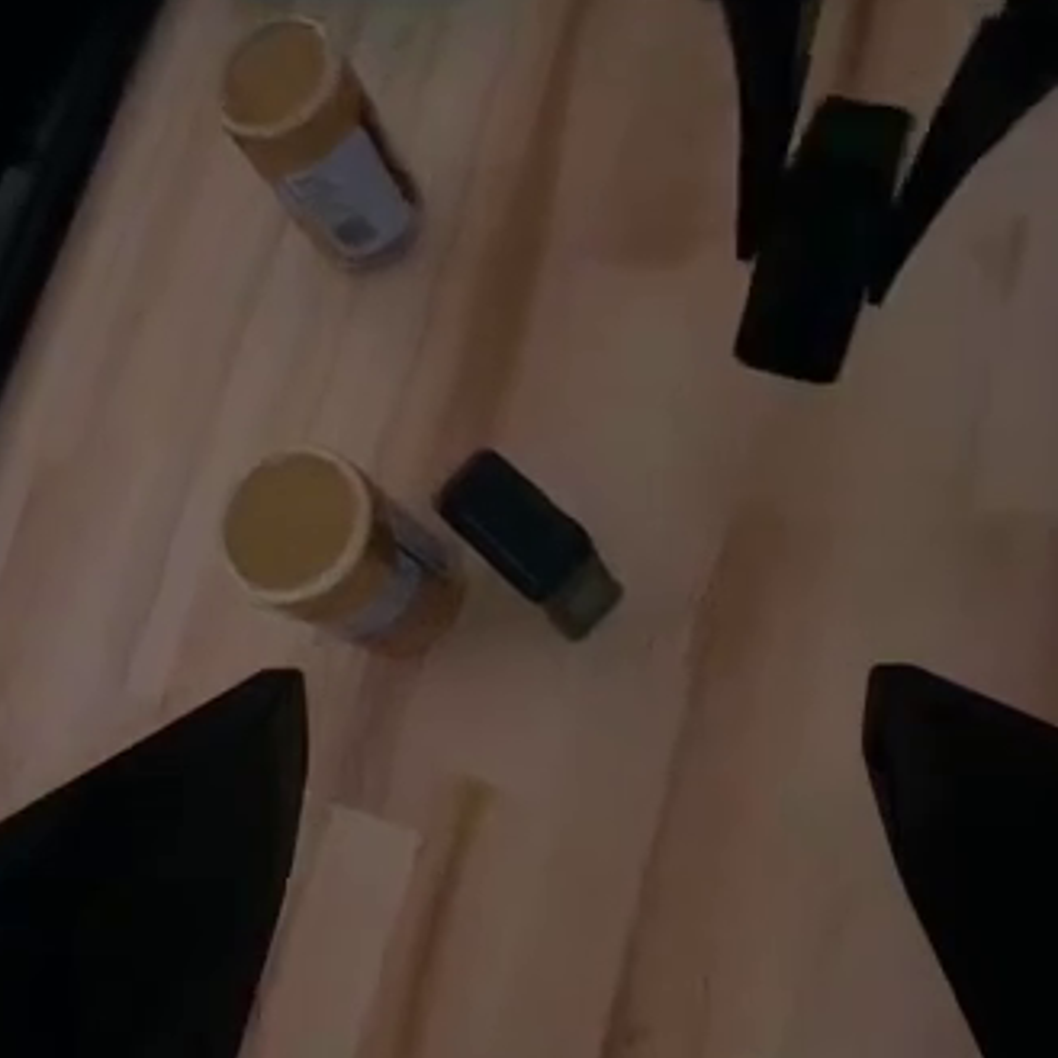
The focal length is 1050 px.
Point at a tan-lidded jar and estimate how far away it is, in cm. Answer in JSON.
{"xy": [332, 551], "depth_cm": 35.6}
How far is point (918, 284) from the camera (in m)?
0.44
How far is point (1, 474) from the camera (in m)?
0.54
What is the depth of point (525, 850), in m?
0.42
